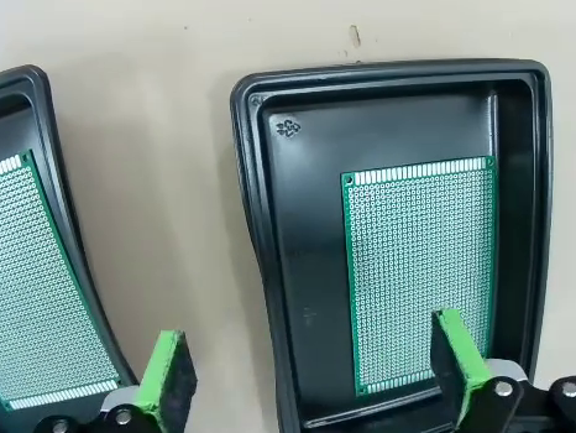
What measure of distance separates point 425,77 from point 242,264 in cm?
11.2

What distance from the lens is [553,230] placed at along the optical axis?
22.6 centimetres

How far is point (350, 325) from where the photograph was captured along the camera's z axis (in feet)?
0.705

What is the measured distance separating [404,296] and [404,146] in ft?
0.244

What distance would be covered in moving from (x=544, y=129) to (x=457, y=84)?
0.154 feet

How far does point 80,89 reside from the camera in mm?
167

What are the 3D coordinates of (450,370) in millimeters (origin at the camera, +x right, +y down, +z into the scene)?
(45, 43, 114)

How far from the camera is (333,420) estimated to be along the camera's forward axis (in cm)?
22.6

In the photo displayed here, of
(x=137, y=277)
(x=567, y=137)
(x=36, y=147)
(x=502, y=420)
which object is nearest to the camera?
(x=502, y=420)

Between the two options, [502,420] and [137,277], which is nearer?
[502,420]

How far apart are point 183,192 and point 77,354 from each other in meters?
0.096

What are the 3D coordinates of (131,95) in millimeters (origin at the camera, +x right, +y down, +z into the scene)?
(-65, -49, 172)

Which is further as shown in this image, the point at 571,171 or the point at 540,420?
the point at 571,171

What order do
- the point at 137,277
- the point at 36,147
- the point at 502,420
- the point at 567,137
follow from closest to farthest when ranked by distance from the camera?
1. the point at 502,420
2. the point at 36,147
3. the point at 137,277
4. the point at 567,137

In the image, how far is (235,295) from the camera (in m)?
0.200

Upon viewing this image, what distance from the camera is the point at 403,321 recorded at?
22.0 cm

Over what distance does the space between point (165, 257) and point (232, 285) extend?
0.033 metres

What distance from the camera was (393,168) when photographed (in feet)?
0.653

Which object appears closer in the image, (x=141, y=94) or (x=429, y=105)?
(x=141, y=94)

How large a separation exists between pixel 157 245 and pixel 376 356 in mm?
123

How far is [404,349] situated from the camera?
224 millimetres

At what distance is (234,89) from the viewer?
0.161 metres

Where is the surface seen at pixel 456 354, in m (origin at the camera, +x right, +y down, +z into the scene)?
(0.045, 0.038, 0.111)
